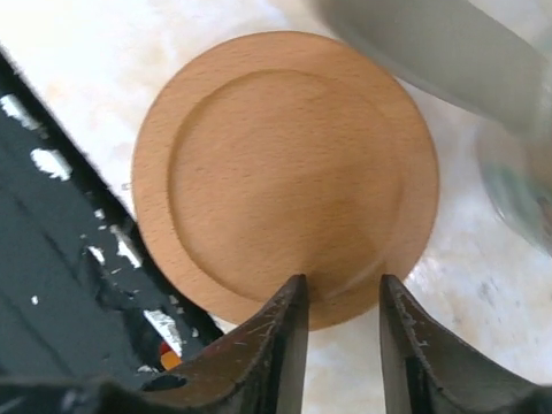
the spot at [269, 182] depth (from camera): 153 mm
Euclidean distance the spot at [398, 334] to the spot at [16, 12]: 137 mm
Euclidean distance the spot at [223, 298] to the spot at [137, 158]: 49 mm
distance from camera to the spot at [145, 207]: 157 mm
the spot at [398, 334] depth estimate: 99 mm
